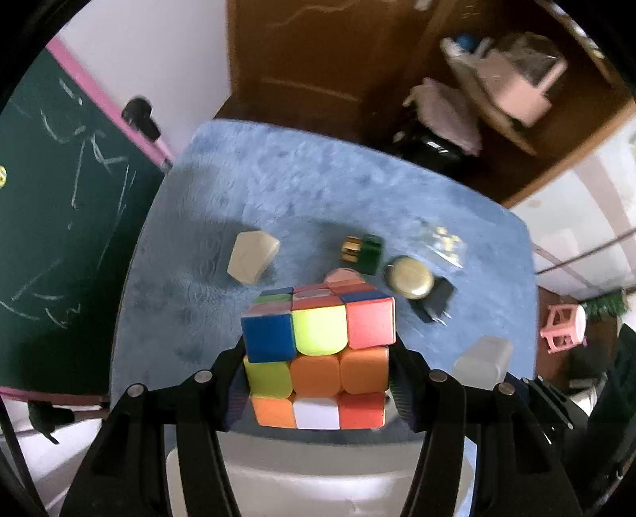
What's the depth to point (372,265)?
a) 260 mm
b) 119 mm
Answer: a
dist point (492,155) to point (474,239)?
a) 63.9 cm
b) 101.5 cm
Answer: a
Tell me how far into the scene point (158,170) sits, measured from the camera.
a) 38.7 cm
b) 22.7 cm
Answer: a
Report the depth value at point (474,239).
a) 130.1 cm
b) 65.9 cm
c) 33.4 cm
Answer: c
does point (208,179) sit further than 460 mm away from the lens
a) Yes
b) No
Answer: b
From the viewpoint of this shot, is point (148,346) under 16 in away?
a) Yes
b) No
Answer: a
